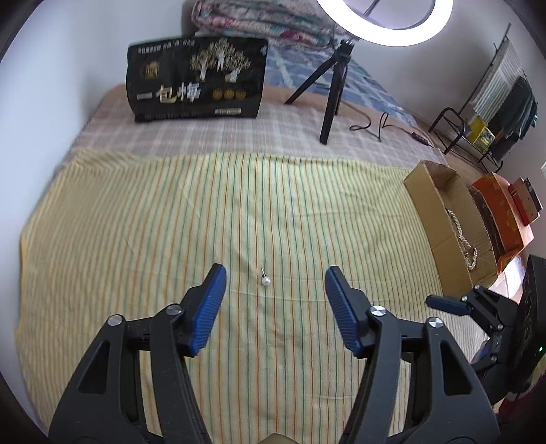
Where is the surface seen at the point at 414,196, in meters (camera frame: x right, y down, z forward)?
(0.260, -0.034, 0.325)

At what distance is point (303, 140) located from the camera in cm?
35.1

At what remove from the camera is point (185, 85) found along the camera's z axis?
0.896ft

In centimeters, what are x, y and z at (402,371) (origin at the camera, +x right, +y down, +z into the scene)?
(16.6, 20.1, 17.5)

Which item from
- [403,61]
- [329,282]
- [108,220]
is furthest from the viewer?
[403,61]

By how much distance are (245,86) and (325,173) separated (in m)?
0.198

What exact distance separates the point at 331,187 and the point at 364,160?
0.123 metres

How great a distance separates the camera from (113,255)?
178 millimetres

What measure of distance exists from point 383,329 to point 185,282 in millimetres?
182

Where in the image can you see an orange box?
(498,212)

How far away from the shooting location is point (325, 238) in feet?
0.827

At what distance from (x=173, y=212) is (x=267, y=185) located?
12.4 centimetres

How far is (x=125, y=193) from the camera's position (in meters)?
0.218

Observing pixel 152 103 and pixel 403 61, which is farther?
pixel 403 61

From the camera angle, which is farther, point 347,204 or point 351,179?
point 351,179

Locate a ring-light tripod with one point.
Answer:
(333,99)

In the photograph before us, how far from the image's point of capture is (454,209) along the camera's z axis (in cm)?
35.4

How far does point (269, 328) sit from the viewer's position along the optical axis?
0.185 metres

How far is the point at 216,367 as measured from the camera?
6.05 inches

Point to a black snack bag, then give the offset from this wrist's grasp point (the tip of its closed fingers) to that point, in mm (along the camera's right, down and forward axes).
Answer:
[196, 80], offset (-124, -253, 143)
